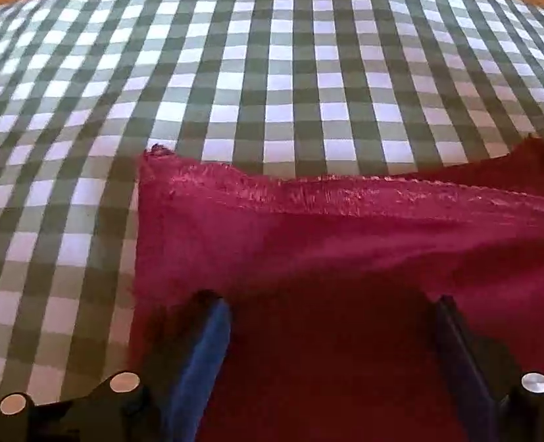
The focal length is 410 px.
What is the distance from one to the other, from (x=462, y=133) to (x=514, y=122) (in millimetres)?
46

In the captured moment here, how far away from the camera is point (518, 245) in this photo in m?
0.13

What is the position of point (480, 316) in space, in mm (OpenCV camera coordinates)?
(66, 32, 116)

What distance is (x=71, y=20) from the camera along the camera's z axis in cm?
27.8

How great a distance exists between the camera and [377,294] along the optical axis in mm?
122

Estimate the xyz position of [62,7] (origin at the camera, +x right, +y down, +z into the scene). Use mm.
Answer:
(-194, -183, 290)

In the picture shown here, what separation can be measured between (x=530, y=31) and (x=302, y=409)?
374 millimetres

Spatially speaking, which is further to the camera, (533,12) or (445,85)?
(533,12)

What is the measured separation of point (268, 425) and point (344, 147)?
0.14 metres

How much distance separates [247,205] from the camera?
13.1 cm

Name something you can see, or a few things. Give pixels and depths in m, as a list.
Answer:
- green-and-white checked cover (198, 80): 0.228 m
- dark red garment (396, 239): 0.129 m

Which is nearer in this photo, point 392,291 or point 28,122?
point 392,291

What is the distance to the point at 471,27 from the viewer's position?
280mm

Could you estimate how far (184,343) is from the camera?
3.51 inches

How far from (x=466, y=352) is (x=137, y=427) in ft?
0.24

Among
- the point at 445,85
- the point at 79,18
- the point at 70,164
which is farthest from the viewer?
the point at 79,18

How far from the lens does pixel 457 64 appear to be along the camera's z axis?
0.818 feet

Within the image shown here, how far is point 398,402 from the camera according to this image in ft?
0.33
